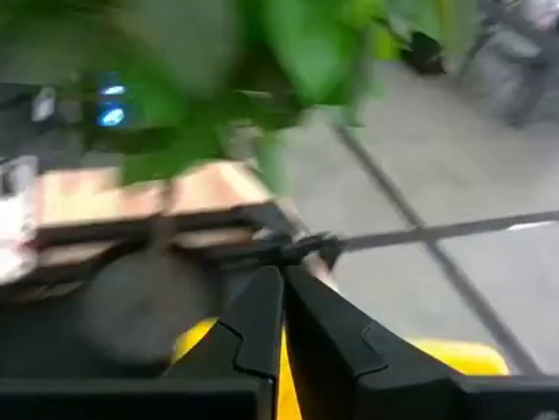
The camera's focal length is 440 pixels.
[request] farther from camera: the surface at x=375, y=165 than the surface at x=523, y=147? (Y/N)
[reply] N.
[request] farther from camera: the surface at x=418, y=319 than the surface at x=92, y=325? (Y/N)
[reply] Y.
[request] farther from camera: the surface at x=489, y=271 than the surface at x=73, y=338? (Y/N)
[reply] Y.
